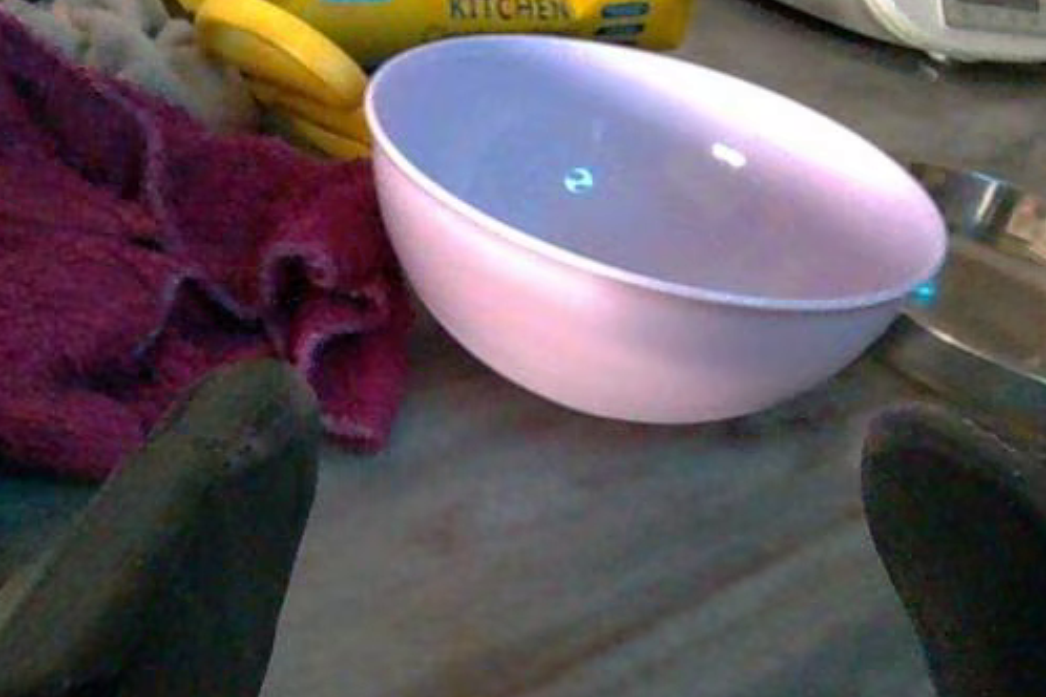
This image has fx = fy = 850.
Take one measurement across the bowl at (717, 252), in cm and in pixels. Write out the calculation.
Actual size ≈ 11.4 cm
Endpoints: (376, 187), (914, 290)
Size in pixels = sqrt((914 - 376)^2 + (290 - 187)^2) = 548 px
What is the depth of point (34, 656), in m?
0.06
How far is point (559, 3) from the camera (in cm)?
36.2
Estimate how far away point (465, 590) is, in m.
0.17
